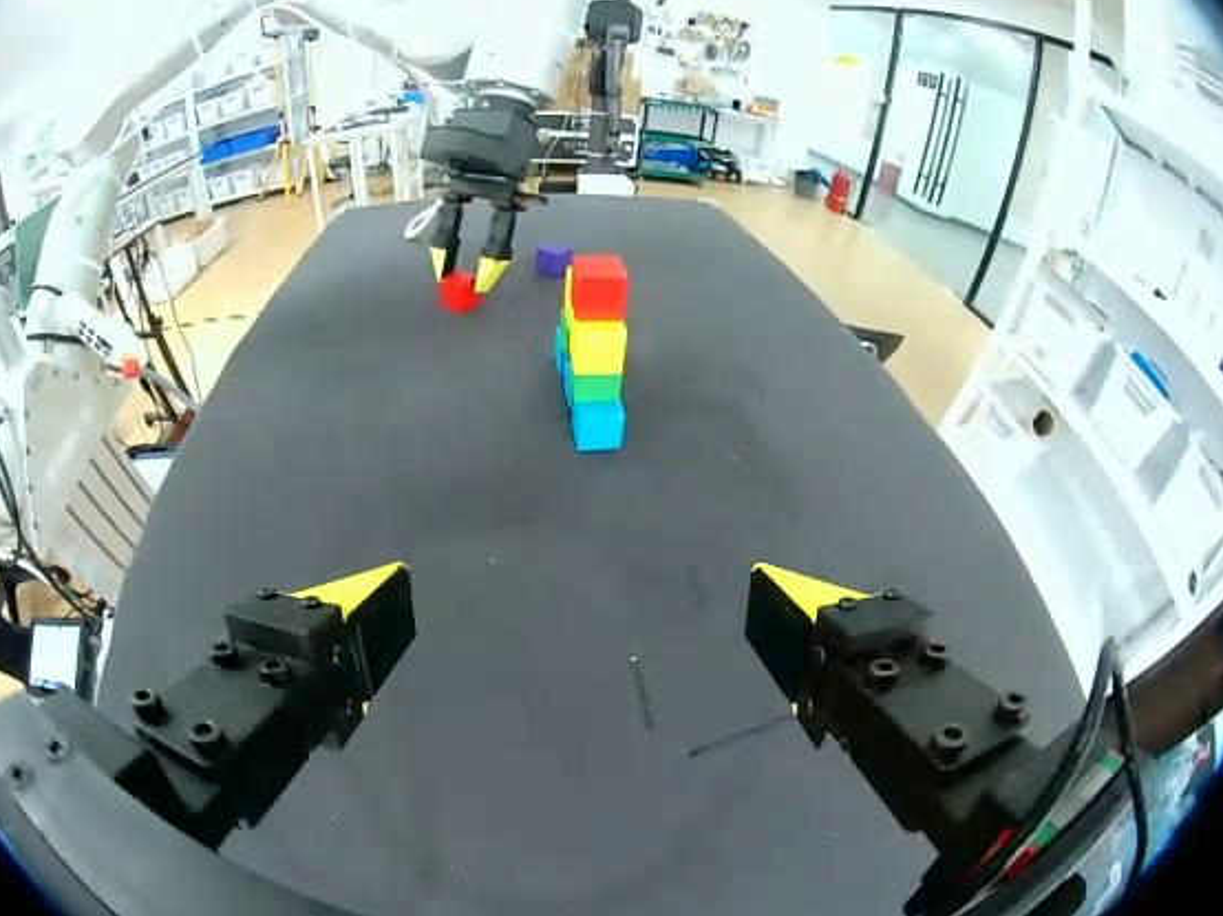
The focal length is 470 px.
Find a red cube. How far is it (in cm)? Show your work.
Location: (599, 274)
Edges: (572, 286), (628, 286)
Size in pixels = 628 - 572 = 56 px
Real size: about 3.1 cm
Depth = focal length * real size / size in pixels = 470 * 3.1 / 56 = 26.0 cm
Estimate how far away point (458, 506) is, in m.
0.272
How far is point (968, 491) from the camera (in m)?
0.301
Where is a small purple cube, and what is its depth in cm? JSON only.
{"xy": [555, 257], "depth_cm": 49.5}
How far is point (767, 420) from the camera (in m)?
0.352
